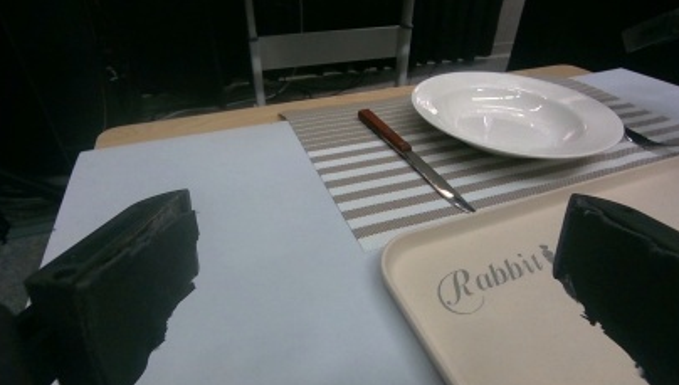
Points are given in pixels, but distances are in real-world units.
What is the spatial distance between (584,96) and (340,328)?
0.40 meters

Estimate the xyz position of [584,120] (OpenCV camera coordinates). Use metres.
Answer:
(0.263, -0.078, 0.388)

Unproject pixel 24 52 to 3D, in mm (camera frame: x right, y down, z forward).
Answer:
(-924, -409, 1068)

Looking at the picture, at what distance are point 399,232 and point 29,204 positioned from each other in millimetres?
1533

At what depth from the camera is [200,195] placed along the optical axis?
32.0cm

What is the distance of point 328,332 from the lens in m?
0.22

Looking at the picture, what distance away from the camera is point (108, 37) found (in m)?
1.59

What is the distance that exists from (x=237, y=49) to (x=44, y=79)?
102.3 centimetres

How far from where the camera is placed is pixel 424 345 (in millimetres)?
201

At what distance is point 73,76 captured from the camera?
1.16 m

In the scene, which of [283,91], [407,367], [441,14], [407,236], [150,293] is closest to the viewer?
[150,293]

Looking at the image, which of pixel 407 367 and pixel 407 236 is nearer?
pixel 407 367

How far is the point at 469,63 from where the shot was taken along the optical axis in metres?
2.58

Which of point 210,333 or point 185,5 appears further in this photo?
point 185,5

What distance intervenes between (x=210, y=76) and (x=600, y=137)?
1.59 m

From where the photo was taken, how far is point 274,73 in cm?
215.8

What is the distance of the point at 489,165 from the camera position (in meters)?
0.36

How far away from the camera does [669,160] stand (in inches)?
13.71

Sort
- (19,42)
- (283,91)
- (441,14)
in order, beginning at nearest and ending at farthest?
(19,42) → (283,91) → (441,14)

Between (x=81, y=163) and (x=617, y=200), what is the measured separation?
1.645ft

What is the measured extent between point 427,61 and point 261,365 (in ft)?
8.48

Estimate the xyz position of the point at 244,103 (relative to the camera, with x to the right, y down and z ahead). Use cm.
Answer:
(-51.4, -48.2, 197.6)

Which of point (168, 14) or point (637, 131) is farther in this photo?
point (168, 14)
